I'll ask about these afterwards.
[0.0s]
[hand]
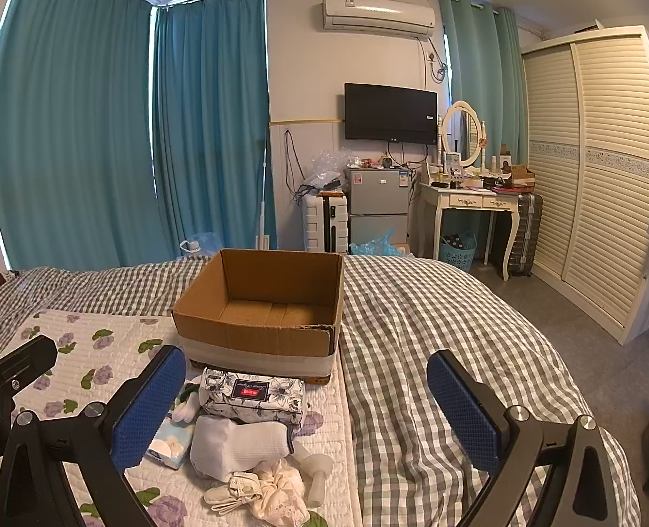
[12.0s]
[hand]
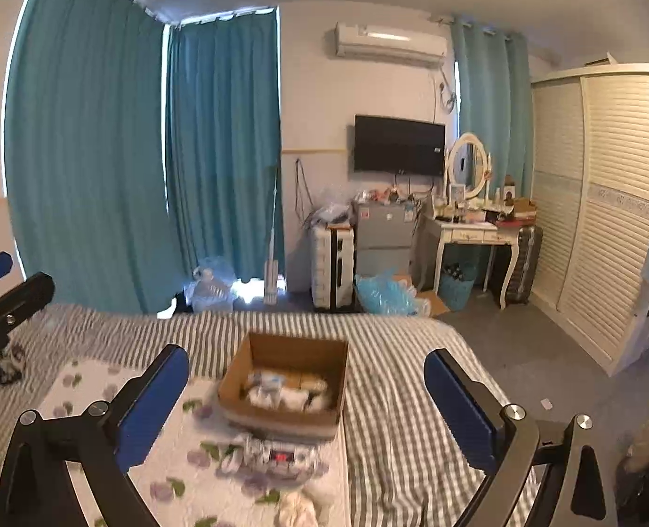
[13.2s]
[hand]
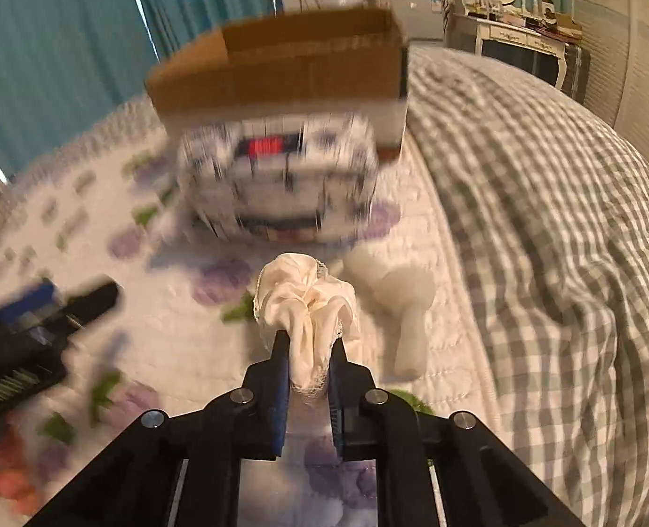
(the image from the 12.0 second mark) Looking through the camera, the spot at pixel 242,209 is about two hundred twenty-five centimetres away.
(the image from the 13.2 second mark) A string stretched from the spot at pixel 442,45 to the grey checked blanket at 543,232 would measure one hundred seventy-six centimetres.
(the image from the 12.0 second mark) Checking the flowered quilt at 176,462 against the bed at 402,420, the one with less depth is the flowered quilt.
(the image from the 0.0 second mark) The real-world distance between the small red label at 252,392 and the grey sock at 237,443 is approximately six centimetres.
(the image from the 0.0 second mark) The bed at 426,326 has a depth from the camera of forty-five centimetres.
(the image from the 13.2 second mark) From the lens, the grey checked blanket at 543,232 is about seventeen centimetres away.
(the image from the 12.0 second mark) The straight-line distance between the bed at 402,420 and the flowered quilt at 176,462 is forty-five centimetres.
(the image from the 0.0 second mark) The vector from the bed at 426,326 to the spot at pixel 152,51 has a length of two hundred sixty-two centimetres.
